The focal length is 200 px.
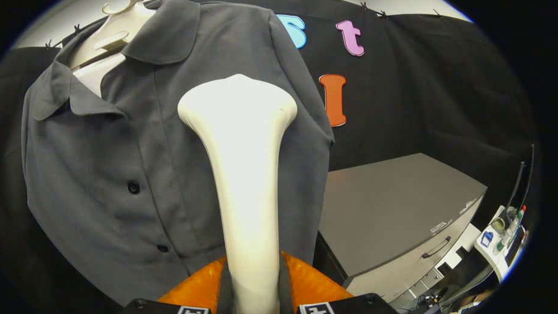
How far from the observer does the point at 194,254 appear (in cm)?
21.0

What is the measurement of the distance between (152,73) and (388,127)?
1.396 meters

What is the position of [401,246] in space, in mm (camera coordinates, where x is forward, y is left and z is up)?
(250, -221, -168)

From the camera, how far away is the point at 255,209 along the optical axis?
0.370 feet

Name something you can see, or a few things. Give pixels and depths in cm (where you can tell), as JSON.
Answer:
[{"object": "cream hanger", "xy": [119, 28]}, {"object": "white garment steamer", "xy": [243, 192], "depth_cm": 11.5}, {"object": "grey shirt", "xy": [104, 167], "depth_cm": 14.9}]

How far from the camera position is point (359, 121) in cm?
111.7

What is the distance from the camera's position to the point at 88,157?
136 millimetres

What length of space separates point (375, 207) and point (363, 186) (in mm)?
94

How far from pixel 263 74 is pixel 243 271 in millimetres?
216

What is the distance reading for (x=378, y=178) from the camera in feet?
1.577

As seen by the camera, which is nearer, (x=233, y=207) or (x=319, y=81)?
(x=233, y=207)

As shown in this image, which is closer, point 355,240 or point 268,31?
point 268,31

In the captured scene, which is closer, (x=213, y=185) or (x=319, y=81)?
(x=213, y=185)

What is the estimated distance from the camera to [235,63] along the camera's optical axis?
18.8cm

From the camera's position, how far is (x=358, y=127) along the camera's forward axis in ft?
3.704

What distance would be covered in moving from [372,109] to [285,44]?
3.635 feet

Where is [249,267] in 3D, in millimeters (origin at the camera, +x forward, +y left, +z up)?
(99, 16, -77)

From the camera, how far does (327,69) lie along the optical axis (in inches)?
37.05
